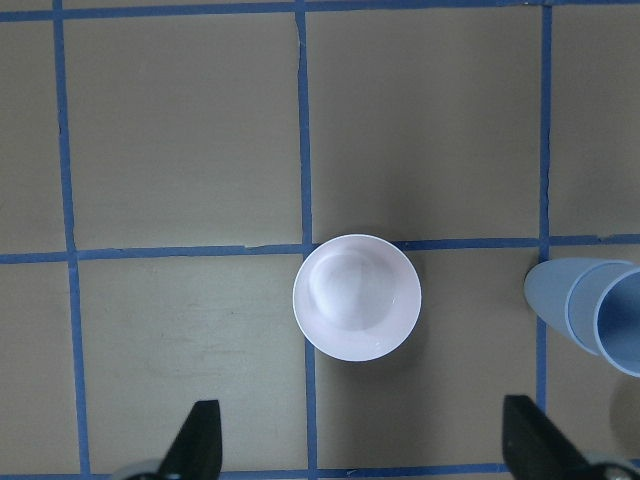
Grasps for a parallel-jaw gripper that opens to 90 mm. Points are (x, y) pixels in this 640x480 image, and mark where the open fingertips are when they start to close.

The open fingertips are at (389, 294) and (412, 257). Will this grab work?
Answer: No

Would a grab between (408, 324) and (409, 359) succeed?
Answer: No

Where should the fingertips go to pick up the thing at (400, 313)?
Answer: [[380, 283], [421, 268]]

